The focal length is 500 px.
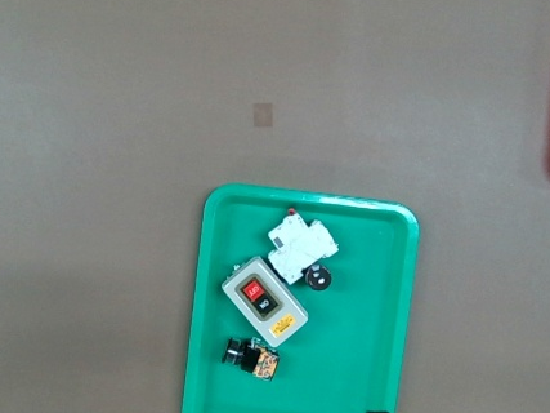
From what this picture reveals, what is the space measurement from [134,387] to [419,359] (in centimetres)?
37.0

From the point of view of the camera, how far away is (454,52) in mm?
639

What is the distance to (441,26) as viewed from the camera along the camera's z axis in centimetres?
63.7

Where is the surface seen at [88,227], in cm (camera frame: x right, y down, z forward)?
(-23.5, 2.7, 61.6)

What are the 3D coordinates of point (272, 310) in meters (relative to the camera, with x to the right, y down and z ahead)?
(-0.003, 0.122, 0.580)

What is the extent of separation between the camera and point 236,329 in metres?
0.624

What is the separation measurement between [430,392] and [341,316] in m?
0.157

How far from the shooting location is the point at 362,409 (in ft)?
2.089

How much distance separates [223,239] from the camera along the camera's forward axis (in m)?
0.620

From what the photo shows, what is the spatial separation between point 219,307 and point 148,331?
0.096m

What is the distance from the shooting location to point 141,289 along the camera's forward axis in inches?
24.45

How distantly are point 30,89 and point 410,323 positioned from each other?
0.561 m

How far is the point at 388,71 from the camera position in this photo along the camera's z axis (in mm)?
634

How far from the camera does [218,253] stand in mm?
612

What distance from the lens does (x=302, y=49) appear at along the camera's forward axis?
2.057 ft

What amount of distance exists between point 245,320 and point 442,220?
28.0 cm

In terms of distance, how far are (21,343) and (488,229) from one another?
616 mm

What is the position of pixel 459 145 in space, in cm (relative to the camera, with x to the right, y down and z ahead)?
(23.1, -7.6, 64.2)
